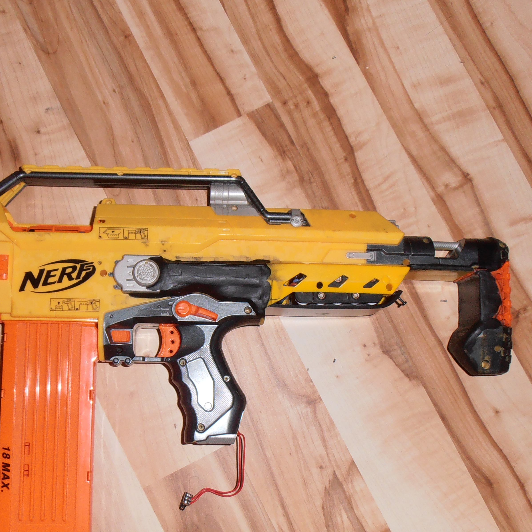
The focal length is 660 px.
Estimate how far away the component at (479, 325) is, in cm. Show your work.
Edge pixels: (479, 269), (479, 376)
Real size ≈ 10.1 cm
Size in the image = 376 - 269 = 107 px
Distance from the camera = focal length * real size / size in the image = 660 * 10.1 / 107 = 62.3 cm
